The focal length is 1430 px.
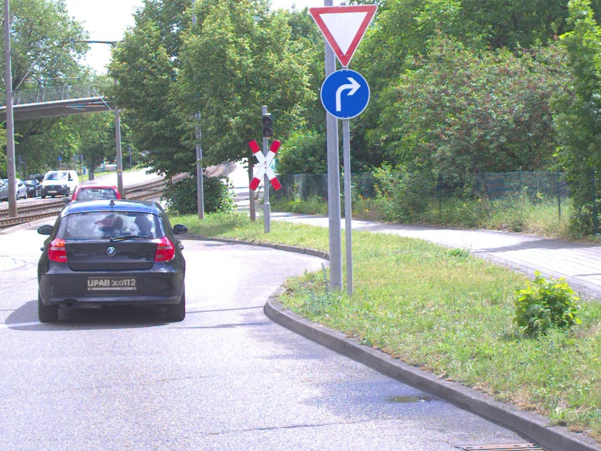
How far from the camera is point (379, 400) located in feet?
34.9

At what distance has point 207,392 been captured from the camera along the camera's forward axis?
11278 mm

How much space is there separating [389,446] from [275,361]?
433cm

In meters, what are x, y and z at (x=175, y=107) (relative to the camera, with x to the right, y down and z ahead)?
(-4.13, -3.88, 46.99)

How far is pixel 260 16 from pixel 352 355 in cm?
2623

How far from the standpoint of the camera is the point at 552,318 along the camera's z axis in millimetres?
11858

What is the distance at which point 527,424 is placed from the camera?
8.99 m

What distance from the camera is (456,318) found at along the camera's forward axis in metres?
14.3

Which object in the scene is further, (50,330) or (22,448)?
(50,330)

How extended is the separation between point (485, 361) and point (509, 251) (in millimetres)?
14530

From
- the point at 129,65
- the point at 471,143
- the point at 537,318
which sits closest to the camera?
the point at 537,318

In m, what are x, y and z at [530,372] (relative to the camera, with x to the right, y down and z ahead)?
(1.69, 1.07, 10.50)

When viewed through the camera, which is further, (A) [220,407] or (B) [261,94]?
(B) [261,94]

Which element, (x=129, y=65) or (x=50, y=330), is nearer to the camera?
(x=50, y=330)

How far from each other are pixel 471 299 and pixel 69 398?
633cm

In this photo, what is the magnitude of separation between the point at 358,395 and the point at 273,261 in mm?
17489

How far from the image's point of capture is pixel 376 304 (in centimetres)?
1621

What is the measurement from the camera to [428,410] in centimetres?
1016

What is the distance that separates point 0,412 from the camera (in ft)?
34.0

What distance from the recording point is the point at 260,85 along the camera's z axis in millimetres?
39266

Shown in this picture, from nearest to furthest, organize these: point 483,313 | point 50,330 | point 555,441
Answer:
point 555,441, point 483,313, point 50,330

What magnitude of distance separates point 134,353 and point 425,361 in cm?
344

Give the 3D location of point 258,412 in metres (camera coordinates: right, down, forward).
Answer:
(-0.30, 1.31, 10.07)
